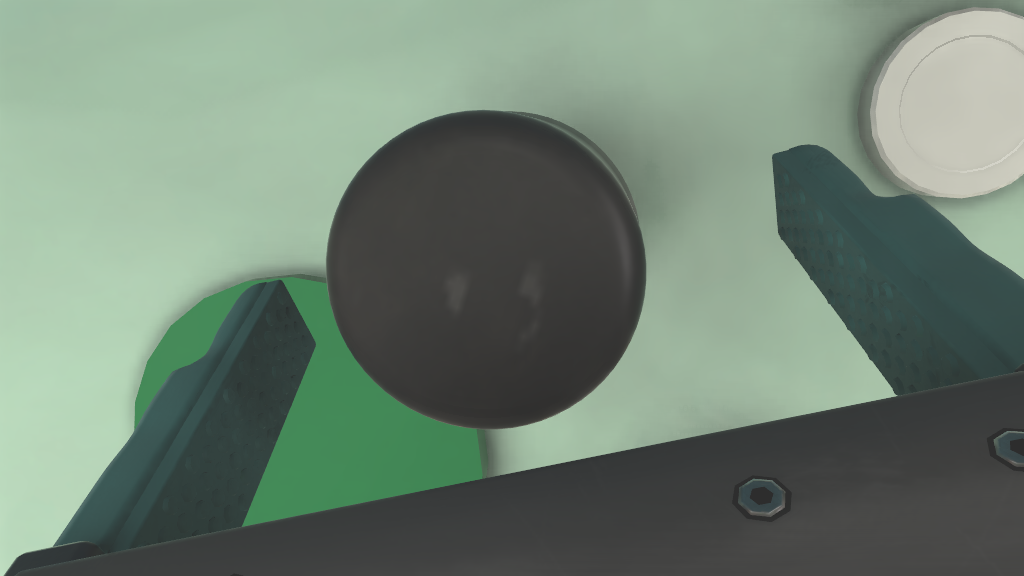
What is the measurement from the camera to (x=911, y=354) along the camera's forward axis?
0.093m

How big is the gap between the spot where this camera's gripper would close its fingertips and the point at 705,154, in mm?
163

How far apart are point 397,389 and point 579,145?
48 mm

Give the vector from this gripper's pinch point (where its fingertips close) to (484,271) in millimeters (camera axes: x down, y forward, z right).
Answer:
(5, -51, -7)

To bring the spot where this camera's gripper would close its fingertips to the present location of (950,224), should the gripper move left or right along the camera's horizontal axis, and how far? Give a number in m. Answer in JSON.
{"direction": "right", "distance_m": 0.064}

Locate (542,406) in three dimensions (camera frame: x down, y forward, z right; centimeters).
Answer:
(1.9, 10.6, 0.5)

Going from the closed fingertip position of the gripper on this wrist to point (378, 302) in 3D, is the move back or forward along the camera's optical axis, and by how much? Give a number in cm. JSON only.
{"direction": "back", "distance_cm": 4.8}

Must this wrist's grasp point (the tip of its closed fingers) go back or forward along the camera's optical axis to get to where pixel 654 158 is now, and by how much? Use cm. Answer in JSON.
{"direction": "forward", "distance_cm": 13.6}

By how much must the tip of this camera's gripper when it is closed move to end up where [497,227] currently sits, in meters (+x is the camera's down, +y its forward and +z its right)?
(-0.002, -0.052, -0.005)

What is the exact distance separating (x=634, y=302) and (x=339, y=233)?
4.7 centimetres

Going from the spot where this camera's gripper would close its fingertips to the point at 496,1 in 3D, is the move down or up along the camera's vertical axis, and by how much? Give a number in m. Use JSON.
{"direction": "up", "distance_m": 0.114}

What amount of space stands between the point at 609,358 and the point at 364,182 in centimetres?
4.6

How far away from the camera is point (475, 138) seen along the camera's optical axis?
0.324 feet

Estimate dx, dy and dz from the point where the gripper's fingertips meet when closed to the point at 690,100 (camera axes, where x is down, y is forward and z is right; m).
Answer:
(-0.072, 0.130, 0.072)

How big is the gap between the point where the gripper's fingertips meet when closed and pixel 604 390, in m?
0.171

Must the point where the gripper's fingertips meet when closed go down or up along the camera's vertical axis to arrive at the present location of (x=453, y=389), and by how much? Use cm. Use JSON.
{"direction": "down", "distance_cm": 2.3}

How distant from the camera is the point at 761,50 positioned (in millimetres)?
276

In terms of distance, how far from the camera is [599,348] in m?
0.103

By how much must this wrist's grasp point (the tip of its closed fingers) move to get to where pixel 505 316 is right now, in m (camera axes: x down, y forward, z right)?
(0.012, -0.050, -0.004)

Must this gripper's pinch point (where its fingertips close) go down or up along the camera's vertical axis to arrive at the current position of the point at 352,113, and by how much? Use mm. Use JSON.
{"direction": "up", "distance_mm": 70}
